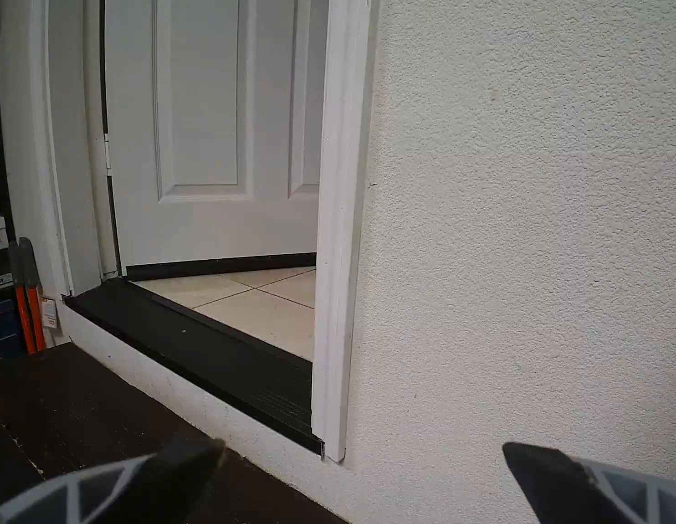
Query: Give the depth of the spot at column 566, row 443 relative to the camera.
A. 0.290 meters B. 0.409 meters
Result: B. 0.409 meters
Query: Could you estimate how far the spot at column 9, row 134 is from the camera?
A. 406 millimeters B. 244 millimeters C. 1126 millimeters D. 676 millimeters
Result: C. 1126 millimeters
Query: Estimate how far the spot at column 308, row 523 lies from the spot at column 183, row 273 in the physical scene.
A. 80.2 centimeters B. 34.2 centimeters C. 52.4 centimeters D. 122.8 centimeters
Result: A. 80.2 centimeters
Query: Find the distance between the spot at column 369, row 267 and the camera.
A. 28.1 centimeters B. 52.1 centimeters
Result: B. 52.1 centimeters
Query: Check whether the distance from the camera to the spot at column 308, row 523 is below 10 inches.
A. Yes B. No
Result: B. No
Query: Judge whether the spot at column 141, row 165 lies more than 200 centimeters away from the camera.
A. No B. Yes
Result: A. No
